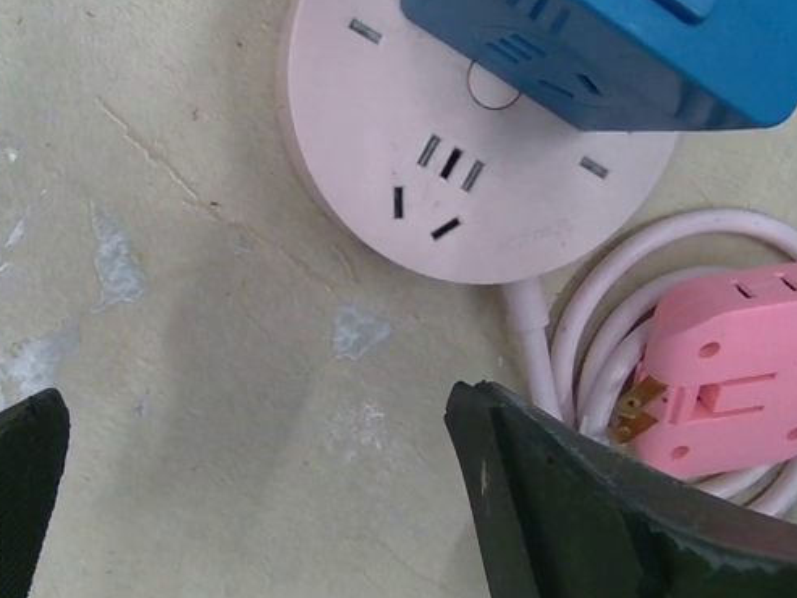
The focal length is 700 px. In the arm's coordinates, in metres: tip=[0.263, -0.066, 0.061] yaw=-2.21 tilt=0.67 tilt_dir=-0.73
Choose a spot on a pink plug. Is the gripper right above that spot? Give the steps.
Pink plug: pixel (763, 330)
Going straight down, the gripper lands at: (267, 335)
Offset right in the image ≈ 0.128 m
Offset up in the image ≈ 0.008 m
Image right, in the arm's axes = (cos(yaw), sin(yaw)) = (cos(-2.21), sin(-2.21)) = (-0.597, -0.803)
Image up, in the arm's axes = (-sin(yaw), cos(yaw)) = (0.803, -0.597)
Move = offset right × image right + offset up × image up = 0.128 × (-0.597, -0.803) + 0.008 × (0.803, -0.597) = (-0.070, -0.108) m
Goal = tip + move = (0.263, -0.066) + (-0.070, -0.108) = (0.193, -0.174) m
Distance to move = √((-0.070)² + (-0.108)²) = 0.129 m
Lined up (within 0.02 m)? 0.129 ≥ 0.02, so no
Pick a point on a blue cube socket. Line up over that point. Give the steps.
Blue cube socket: pixel (653, 4)
Going straight down, the gripper lands at: (267, 335)
Offset right in the image ≈ 0.057 m
Offset up in the image ≈ 0.075 m
Image right, in the arm's axes = (cos(yaw), sin(yaw)) = (cos(-2.21), sin(-2.21)) = (-0.597, -0.803)
Image up, in the arm's axes = (-sin(yaw), cos(yaw)) = (0.803, -0.597)
Move = offset right × image right + offset up × image up = 0.057 × (-0.597, -0.803) + 0.075 × (0.803, -0.597) = (0.026, -0.091) m
Goal = tip + move = (0.263, -0.066) + (0.026, -0.091) = (0.289, -0.157) m
Distance to move = √(0.026² + (-0.091)²) = 0.095 m
Lined up to begin with (within 0.02 m)? 0.095 ≥ 0.02, so no
